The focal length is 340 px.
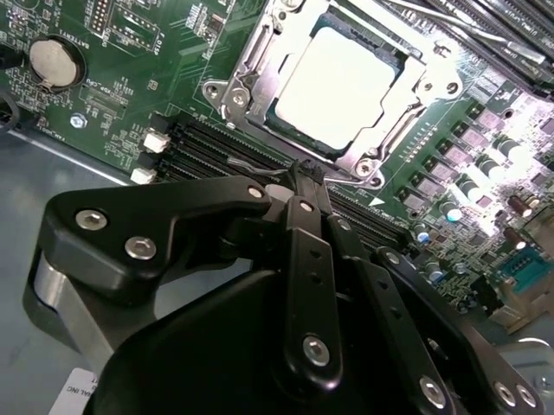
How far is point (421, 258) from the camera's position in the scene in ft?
0.607

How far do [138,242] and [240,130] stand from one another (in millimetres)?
105

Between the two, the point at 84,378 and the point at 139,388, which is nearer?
the point at 139,388

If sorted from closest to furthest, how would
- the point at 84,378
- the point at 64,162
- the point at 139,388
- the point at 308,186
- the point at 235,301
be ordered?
the point at 139,388 → the point at 235,301 → the point at 84,378 → the point at 308,186 → the point at 64,162

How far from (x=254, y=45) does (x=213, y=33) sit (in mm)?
19

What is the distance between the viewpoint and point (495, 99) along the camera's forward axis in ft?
0.514

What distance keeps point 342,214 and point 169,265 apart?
13.1cm

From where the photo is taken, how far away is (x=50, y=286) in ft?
0.236

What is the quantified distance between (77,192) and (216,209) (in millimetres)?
35

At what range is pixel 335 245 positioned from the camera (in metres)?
0.111

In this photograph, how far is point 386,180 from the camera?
0.591 ft

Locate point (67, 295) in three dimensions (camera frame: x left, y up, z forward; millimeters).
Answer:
(43, -18, 70)

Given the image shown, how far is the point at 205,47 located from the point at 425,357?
0.142 m

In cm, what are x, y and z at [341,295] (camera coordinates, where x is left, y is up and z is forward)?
(-1.8, -2.5, 9.6)

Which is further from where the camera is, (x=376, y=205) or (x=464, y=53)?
(x=376, y=205)

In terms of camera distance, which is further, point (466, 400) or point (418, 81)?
point (418, 81)

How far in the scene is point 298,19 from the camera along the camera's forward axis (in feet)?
0.445

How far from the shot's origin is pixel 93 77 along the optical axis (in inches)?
6.21

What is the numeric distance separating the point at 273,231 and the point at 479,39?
121mm

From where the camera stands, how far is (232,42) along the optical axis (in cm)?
14.8

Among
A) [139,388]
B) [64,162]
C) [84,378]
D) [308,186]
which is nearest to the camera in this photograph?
[139,388]

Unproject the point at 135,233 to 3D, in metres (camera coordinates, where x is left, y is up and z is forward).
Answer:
(0.031, -0.006, 0.074)

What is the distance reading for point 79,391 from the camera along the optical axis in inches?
3.96
